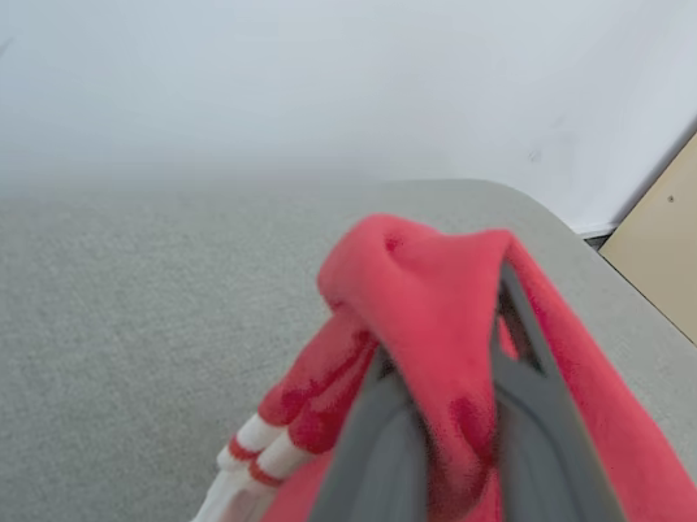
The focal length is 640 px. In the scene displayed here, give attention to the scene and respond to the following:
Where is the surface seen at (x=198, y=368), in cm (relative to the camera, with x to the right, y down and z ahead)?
(-7.0, 5.0, 32.5)

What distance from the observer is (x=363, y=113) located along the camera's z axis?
2.067ft

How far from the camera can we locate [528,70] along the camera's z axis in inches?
28.59

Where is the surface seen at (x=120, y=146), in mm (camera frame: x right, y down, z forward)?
(-169, -87, 499)

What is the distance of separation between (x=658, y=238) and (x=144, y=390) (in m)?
1.156

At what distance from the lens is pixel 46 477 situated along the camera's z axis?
0.840 ft

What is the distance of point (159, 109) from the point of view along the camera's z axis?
494 millimetres

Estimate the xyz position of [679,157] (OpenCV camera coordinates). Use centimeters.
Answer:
(63.6, -19.5, 114.3)

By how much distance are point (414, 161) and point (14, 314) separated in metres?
0.497

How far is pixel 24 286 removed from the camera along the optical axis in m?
0.331

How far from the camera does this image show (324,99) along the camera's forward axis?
1.913 ft

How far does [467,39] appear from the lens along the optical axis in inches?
24.84

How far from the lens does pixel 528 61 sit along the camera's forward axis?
71.4cm

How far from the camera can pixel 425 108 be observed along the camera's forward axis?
2.229 feet
